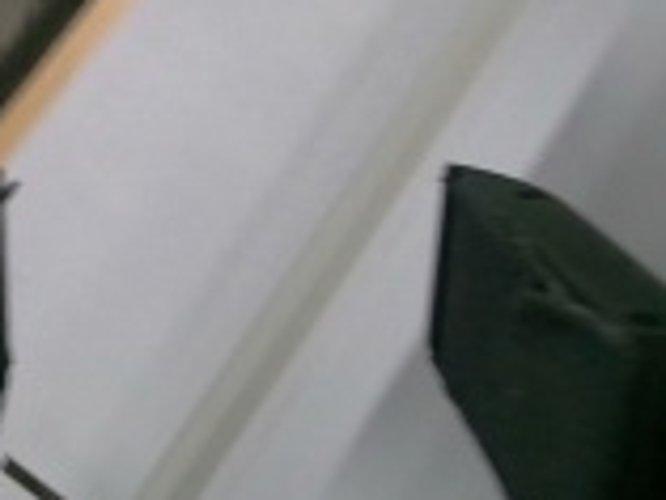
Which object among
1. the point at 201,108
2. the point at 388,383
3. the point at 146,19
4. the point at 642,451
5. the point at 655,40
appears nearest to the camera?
the point at 642,451

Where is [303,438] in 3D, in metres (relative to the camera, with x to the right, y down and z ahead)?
(-0.012, 0.064, 0.324)

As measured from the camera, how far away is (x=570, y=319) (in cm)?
7.9

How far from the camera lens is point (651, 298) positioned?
7.8 centimetres

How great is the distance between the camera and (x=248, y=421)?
0.331 metres

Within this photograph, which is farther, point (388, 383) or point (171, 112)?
point (171, 112)

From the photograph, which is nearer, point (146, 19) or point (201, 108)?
point (201, 108)

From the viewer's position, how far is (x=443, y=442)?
31.1cm

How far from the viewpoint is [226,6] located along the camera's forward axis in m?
0.448

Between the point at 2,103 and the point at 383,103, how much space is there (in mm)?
1205

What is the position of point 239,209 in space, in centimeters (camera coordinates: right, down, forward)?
(-3.9, -1.7, 38.1)

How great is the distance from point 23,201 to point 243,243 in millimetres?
123

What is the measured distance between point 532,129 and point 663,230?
0.199ft

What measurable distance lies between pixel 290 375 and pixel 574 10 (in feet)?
0.600

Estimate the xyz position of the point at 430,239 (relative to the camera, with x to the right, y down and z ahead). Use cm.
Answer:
(3.3, -0.4, 34.9)

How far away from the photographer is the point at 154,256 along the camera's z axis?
1.251ft

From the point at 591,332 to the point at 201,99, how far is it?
36.1 centimetres

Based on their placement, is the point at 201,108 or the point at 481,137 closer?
the point at 481,137

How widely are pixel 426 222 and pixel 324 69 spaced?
9.4cm

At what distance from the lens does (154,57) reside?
0.444 m

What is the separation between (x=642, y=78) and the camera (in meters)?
0.358

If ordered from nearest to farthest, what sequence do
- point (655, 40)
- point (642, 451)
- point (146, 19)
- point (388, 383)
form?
point (642, 451) → point (388, 383) → point (655, 40) → point (146, 19)

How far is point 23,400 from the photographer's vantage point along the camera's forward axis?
36.3 cm
